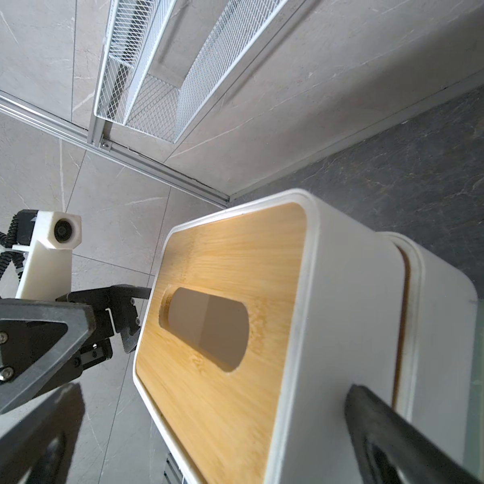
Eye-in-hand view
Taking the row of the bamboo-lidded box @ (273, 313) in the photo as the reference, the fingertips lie below it.
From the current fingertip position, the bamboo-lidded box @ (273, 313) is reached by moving 2.0 cm to the right, 1.9 cm up and 1.9 cm forward.
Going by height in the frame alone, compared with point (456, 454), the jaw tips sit higher.
